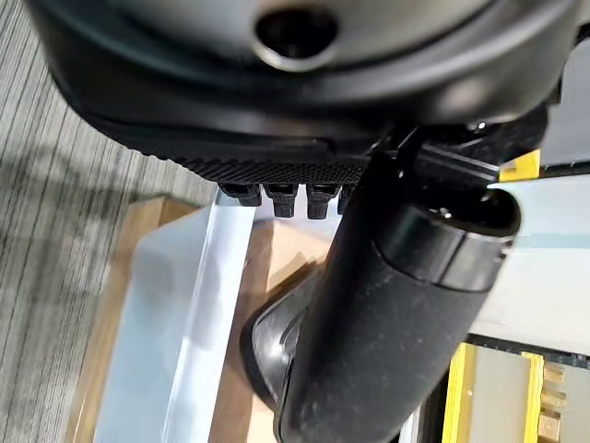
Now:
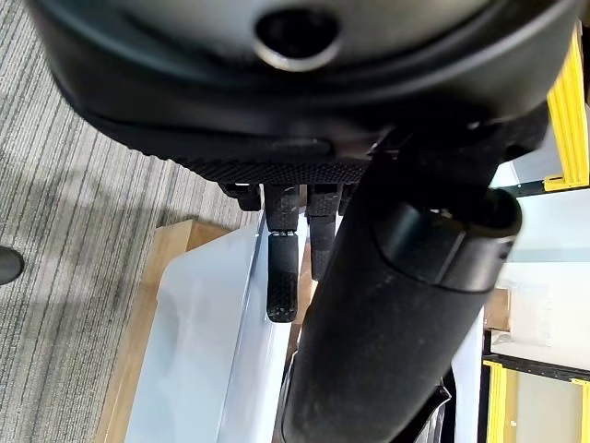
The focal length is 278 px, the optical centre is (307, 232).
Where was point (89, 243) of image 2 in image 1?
[62, 216]
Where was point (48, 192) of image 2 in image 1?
[18, 167]
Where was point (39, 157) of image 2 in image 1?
[8, 131]
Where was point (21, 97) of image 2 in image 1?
out of view
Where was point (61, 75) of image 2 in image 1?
on the gripper
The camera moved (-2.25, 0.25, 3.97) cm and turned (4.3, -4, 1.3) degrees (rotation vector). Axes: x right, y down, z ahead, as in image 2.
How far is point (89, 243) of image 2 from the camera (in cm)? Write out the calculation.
In image 1: (62, 216)
Lens distortion: small
With the camera's turn undone = (62, 216) rotated by (-4.3, 4, -1.3) degrees = (95, 242)
Parallax in x = 95 - 89 = 6 px, too small to triangulate
Depth by eye ~ 46.8 cm
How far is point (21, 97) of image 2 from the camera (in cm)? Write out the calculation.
In image 1: out of view, so can't triangulate
Depth by eye ~ 42.3 cm
